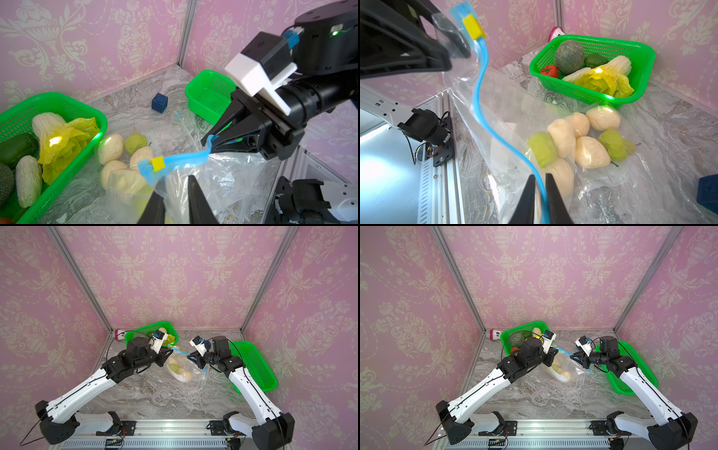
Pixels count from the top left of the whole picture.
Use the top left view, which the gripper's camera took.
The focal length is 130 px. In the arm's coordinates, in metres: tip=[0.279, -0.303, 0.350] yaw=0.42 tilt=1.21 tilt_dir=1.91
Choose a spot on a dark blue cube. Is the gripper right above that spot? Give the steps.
Dark blue cube: at (160, 103)
Where the gripper would land: (153, 216)
Error right in the picture ≈ -0.020 m, ignoring height (the point only appears right of the landing spot because of the viewpoint)
Error up in the picture ≈ 0.347 m
Picture right, in the arm's axes = (cos(yaw), sin(yaw)) = (cos(0.42), sin(0.42)) = (0.913, 0.408)
Picture up, in the arm's axes = (-sin(yaw), cos(yaw)) = (-0.408, 0.913)
Move = error right × picture right + error up × picture up = -0.020 × (0.913, 0.408) + 0.347 × (-0.408, 0.913) = (-0.160, 0.309) m
Goal = tip + move = (0.279, -0.303) + (-0.160, 0.309) = (0.119, 0.006) m
Distance to move = √((-0.160)² + 0.309²) = 0.348 m
Lined up (within 0.02 m)? 0.348 ≥ 0.02, so no
